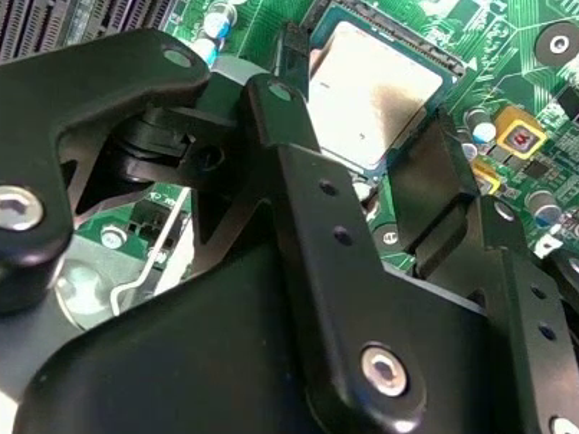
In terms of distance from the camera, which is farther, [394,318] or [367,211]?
[367,211]

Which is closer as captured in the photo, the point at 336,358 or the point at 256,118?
the point at 336,358

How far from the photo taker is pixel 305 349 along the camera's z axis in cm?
7.1

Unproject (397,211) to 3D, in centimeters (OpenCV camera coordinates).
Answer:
(2.8, -0.1, 14.7)

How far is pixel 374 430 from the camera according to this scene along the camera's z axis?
0.062 meters

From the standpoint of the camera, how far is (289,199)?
0.086 meters

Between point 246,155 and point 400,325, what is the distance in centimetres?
4.8

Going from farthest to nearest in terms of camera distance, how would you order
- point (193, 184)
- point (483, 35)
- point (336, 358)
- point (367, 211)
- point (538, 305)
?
point (367, 211) → point (483, 35) → point (193, 184) → point (538, 305) → point (336, 358)

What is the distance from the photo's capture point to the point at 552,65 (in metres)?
0.142

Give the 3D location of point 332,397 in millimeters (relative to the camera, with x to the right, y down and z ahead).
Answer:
(5, 20, 64)

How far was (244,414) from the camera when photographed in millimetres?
63

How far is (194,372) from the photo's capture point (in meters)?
0.064

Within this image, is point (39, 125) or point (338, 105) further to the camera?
point (338, 105)

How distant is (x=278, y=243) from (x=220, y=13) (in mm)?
72

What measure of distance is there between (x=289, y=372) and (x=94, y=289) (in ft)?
0.509

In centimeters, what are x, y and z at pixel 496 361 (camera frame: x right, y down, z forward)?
(3.1, 2.2, 8.6)

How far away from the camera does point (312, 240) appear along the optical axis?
0.080 meters

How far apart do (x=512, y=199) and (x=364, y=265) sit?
4.19 inches

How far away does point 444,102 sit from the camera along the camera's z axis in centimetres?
14.9

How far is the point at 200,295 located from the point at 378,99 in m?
0.086

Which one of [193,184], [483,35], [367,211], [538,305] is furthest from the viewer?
[367,211]

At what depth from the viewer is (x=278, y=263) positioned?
83 mm

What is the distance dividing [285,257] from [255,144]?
0.028 metres
